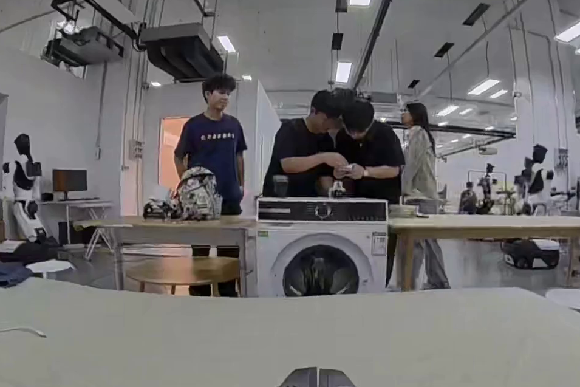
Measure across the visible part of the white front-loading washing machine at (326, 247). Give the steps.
Real span ≈ 57.7 cm
Edges: (256, 246), (386, 248)
Span in the image = √((386 - 256)² + (248 - 246)²) = 130 px
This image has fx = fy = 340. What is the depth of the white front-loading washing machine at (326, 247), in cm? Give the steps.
Distance = focal length · real span / span in the image = 340 · 57.7 / 130 = 150.9 cm
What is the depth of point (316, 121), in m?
2.088
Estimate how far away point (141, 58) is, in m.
5.747
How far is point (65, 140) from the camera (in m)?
4.838
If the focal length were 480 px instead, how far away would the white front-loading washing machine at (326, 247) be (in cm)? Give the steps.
Distance = focal length · real span / span in the image = 480 · 57.7 / 130 = 213.0 cm
